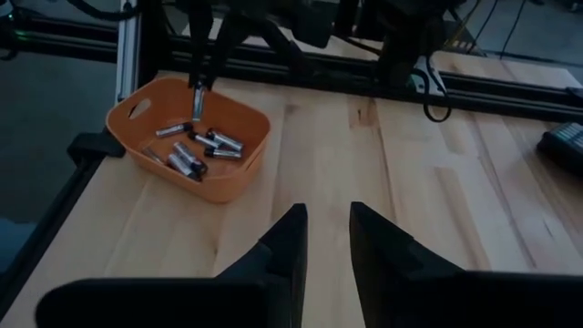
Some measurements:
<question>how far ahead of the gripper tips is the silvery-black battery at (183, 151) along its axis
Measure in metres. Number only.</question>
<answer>0.222</answer>
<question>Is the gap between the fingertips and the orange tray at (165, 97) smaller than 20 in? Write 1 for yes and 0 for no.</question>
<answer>1</answer>
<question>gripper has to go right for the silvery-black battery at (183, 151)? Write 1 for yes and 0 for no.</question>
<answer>0</answer>
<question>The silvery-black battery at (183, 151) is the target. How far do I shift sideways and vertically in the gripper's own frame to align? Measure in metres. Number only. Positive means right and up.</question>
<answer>-0.135, -0.047</answer>
